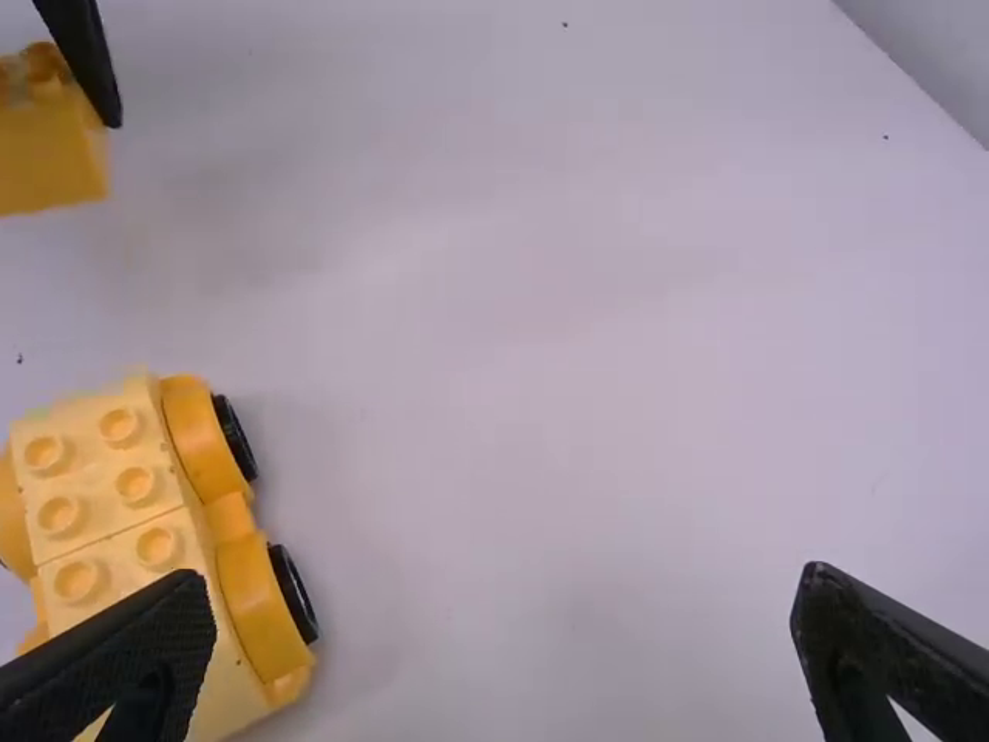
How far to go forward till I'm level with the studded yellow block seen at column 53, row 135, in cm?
It's 10.1 centimeters.
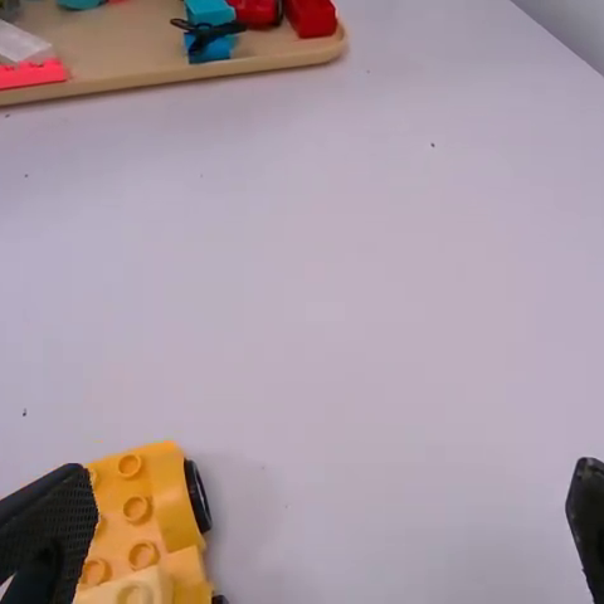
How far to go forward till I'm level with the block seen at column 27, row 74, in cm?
It's 30.6 centimeters.
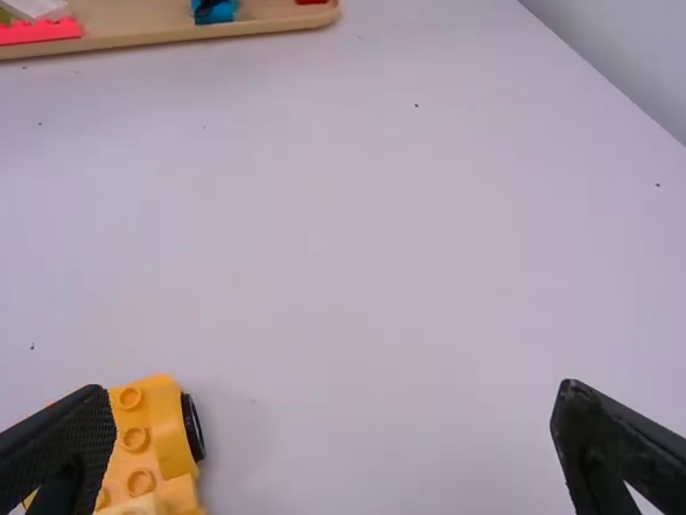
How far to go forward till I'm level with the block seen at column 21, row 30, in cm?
It's 29.9 centimeters.
